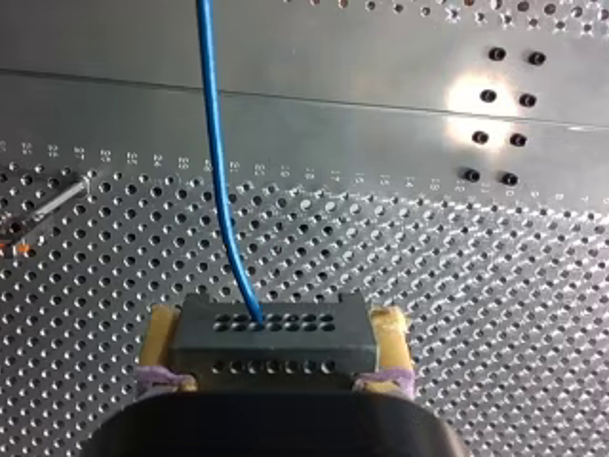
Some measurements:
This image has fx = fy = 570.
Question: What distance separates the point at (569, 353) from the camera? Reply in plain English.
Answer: The point at (569, 353) lies at roughly 51.7 cm from the camera.

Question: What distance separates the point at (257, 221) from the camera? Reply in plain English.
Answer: The point at (257, 221) lies at roughly 46.9 cm from the camera.

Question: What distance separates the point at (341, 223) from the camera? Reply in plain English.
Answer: The point at (341, 223) lies at roughly 46.9 cm from the camera.

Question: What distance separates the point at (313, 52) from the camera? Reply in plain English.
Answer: The point at (313, 52) lies at roughly 43.0 cm from the camera.

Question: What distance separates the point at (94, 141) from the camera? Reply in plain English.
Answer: The point at (94, 141) lies at roughly 43.6 cm from the camera.

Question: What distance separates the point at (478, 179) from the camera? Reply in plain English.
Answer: The point at (478, 179) lies at roughly 46.2 cm from the camera.

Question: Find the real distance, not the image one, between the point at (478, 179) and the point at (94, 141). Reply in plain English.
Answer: The point at (478, 179) and the point at (94, 141) are 30.1 cm apart.

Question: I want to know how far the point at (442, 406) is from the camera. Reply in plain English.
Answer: The z-distance from the camera to the point at (442, 406) is 52.3 cm.

